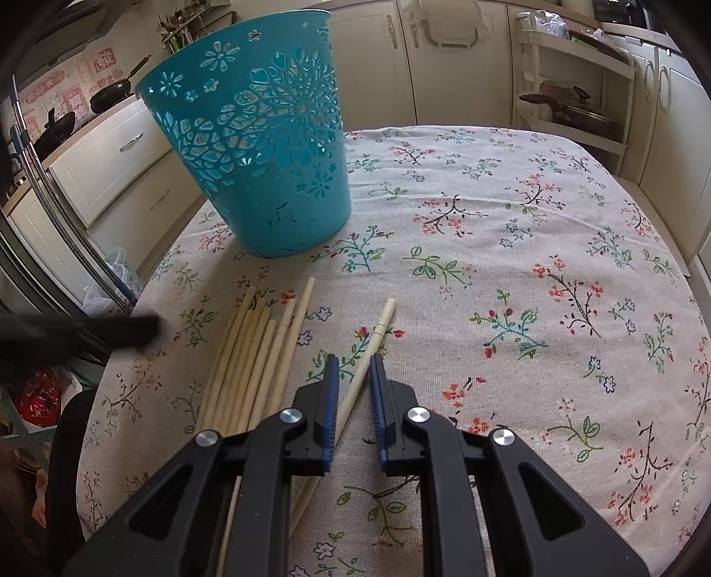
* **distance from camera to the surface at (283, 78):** 10.1 centimetres
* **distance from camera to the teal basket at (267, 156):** 13.0 centimetres
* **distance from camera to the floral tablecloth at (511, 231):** 16.7 centimetres
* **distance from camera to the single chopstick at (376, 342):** 13.5 centimetres
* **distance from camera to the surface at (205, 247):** 22.7 centimetres
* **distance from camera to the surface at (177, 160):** 102.4 centimetres
